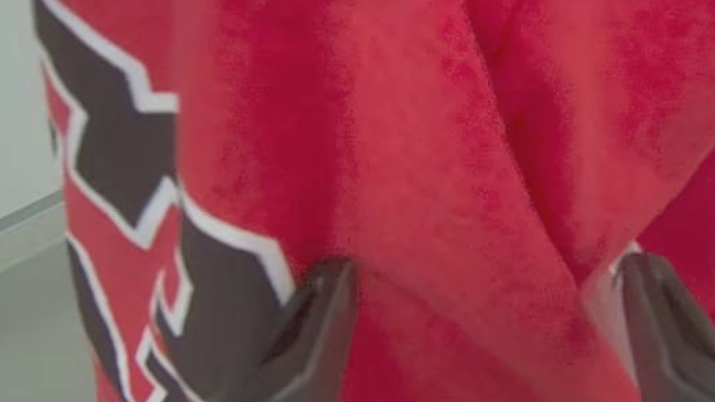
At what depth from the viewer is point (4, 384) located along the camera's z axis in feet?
2.026

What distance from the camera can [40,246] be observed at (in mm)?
732

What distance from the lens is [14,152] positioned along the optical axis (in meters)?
0.681

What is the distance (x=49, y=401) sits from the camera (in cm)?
57.4

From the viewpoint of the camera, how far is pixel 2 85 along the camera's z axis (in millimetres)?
632
